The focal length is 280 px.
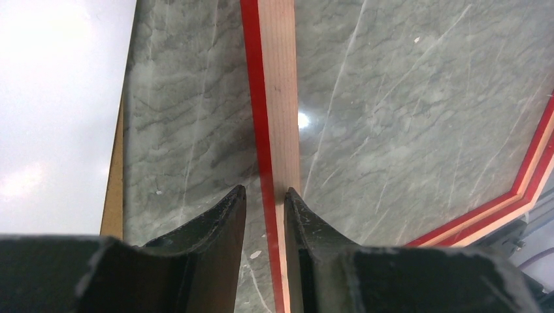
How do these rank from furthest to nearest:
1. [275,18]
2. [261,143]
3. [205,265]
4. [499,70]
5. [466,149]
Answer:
[466,149] > [499,70] > [261,143] > [275,18] > [205,265]

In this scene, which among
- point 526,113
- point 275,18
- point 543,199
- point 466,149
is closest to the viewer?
point 275,18

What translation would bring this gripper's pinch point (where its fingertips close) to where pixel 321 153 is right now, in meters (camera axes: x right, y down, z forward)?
(0.035, -0.020, 0.029)

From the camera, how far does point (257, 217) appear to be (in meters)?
0.177

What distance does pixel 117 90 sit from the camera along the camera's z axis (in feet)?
0.364

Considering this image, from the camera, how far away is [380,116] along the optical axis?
187mm

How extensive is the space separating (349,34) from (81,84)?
127 millimetres

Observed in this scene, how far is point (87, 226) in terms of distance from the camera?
13.0 centimetres

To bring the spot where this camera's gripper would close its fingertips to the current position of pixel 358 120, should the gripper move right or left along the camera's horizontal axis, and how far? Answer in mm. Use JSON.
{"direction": "right", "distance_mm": 58}

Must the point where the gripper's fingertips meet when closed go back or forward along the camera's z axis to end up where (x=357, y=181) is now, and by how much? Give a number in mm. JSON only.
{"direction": "forward", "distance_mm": 55}

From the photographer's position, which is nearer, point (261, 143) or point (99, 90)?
point (99, 90)

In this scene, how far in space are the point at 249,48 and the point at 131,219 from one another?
10.2 centimetres

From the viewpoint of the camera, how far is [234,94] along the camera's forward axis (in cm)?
13.7

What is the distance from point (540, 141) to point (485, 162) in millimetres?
86

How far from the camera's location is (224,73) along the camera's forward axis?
0.427ft

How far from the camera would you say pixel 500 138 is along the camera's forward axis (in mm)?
273

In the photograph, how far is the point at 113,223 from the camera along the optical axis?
135 millimetres

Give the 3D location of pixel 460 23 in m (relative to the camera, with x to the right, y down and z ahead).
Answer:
(0.120, -0.089, 0.182)

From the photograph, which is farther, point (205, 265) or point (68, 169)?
point (68, 169)

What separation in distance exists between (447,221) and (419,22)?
0.220 m

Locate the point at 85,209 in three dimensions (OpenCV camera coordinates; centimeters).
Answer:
(-8.6, 2.3, 12.6)

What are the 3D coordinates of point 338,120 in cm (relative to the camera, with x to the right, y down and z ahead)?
(3.8, -2.3, 17.2)

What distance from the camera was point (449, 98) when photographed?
21.1 centimetres

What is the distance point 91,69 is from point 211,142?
5.9 centimetres

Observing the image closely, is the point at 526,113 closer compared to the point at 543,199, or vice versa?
the point at 526,113

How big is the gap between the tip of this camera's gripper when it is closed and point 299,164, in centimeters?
3.4

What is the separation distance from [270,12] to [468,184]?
26.9 cm
